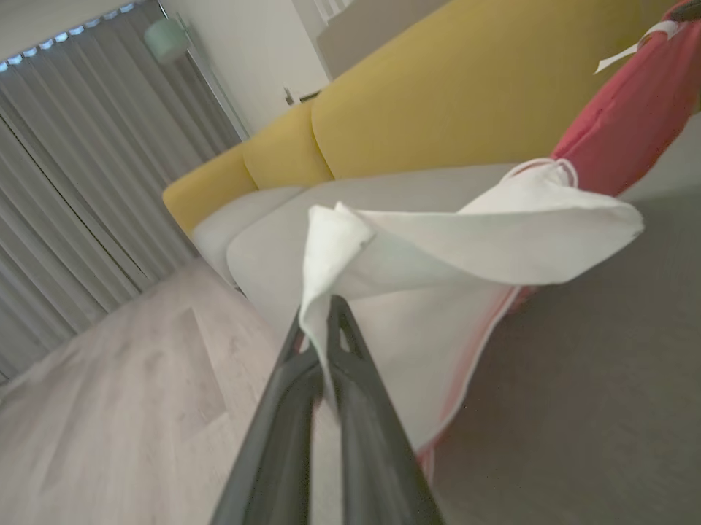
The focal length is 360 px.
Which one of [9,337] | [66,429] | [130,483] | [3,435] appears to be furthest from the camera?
[9,337]

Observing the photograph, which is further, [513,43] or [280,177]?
[280,177]

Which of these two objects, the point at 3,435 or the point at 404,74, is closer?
the point at 404,74

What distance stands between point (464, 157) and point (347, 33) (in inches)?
35.43

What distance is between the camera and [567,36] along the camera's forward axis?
0.612m

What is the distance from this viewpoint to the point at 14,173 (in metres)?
2.539

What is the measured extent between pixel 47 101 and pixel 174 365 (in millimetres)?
2626

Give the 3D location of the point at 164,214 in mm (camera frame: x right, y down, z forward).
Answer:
(-1676, -442, 3103)

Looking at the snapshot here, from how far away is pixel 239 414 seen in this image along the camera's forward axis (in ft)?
3.229

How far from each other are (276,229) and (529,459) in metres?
0.944

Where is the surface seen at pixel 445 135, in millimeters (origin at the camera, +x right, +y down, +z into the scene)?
(237, -321, 931)

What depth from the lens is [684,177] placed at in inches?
15.34

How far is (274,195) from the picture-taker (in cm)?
179.4

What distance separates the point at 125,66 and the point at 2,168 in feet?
4.149

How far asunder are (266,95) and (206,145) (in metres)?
1.149

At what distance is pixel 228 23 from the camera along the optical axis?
7.104 ft

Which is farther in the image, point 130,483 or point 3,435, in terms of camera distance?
point 3,435

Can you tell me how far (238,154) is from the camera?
2.509 metres

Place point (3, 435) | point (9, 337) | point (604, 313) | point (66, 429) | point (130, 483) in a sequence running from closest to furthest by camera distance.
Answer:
point (604, 313) < point (130, 483) < point (66, 429) < point (3, 435) < point (9, 337)

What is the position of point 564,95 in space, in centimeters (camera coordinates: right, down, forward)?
(37.8, -29.8, 66.2)

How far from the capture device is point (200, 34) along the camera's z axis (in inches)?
103.01

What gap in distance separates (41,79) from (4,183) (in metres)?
0.865

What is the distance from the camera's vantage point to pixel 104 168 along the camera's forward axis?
2838 mm
